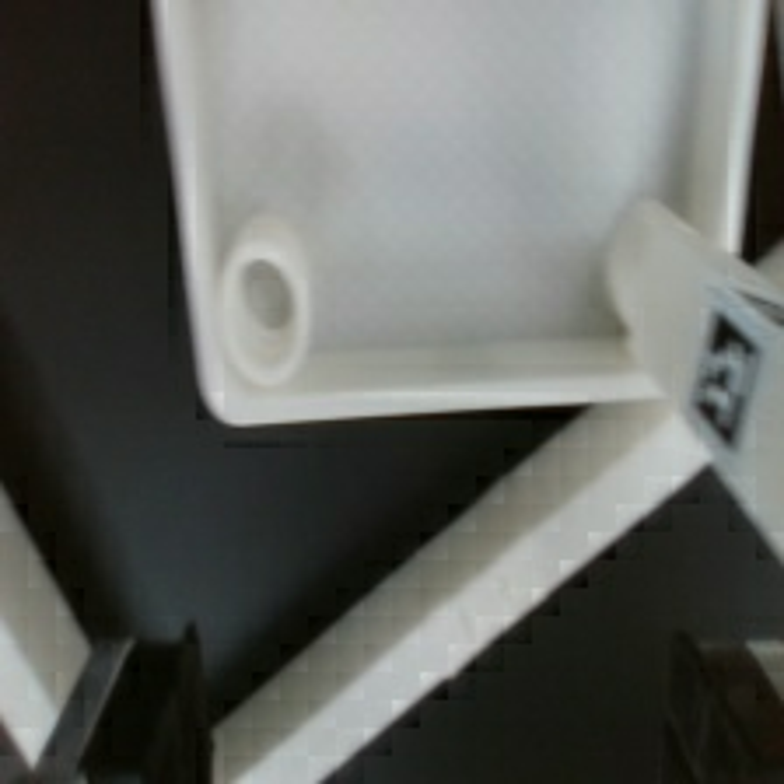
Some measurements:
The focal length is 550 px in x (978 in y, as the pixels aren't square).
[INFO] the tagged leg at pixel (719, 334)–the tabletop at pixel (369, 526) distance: 15.6 cm
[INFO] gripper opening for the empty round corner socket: 3.2 cm
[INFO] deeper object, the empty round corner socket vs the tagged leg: the empty round corner socket
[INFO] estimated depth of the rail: 24.7 cm
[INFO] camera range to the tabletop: 26.9 cm
